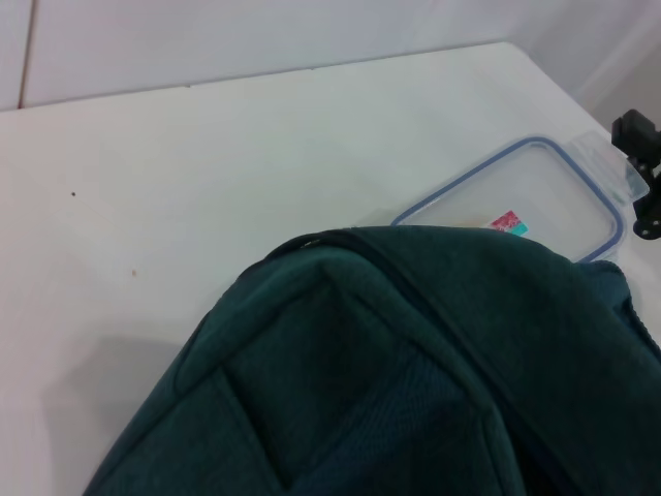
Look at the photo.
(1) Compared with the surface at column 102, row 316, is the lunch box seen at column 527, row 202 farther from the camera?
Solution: yes
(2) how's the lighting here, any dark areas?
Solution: The white surface is fairly evenly lit, but the lower part of the frame is quite dark.
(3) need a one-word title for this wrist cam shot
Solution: Fabric
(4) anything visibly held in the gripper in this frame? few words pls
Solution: can't tell from this view
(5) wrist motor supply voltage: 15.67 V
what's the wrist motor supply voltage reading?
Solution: The wrist motor supply reads 15.67 V.
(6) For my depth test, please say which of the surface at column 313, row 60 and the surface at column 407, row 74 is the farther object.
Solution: the surface at column 407, row 74
